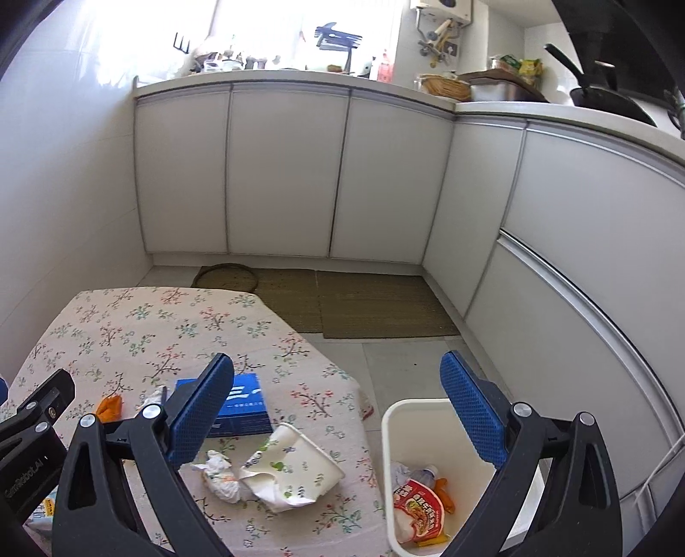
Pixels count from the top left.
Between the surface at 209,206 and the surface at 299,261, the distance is 16.5 inches.
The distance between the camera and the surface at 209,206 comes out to 33.8 inches.
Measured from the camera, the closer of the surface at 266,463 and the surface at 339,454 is the surface at 266,463.
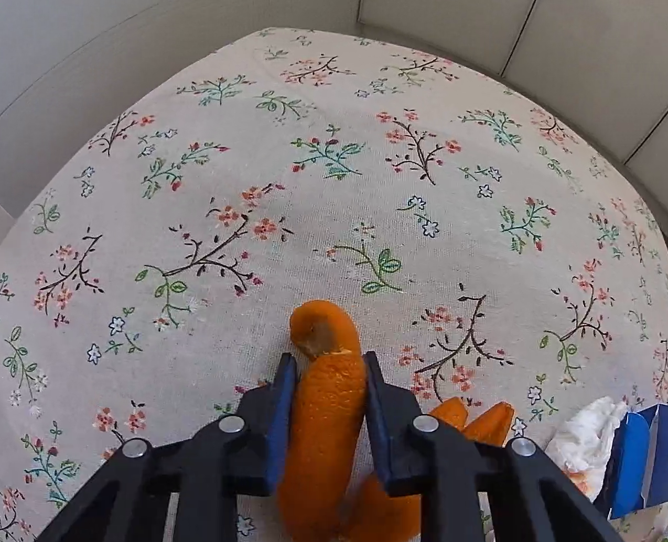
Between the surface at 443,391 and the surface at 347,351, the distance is 2.0 inches.
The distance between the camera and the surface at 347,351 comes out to 4.2 inches.
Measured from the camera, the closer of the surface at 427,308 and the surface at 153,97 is the surface at 427,308.
